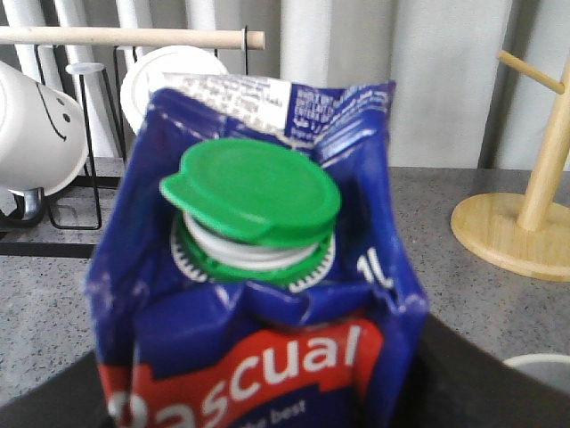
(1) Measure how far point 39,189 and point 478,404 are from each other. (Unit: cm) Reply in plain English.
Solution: Taking depth into account, point 39,189 and point 478,404 are 36.6 cm apart.
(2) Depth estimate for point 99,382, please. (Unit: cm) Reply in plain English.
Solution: The distance from the camera to point 99,382 is 6.9 cm.
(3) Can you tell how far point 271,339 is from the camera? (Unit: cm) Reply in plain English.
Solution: Measured from the camera, point 271,339 is 6.9 cm away.
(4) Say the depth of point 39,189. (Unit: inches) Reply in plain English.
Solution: Point 39,189 lies at roughly 13.8 in from the camera.
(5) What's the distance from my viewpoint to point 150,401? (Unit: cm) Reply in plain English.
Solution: The range from the camera to point 150,401 is 6.5 cm.
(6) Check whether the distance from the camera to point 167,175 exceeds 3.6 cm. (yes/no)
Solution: yes
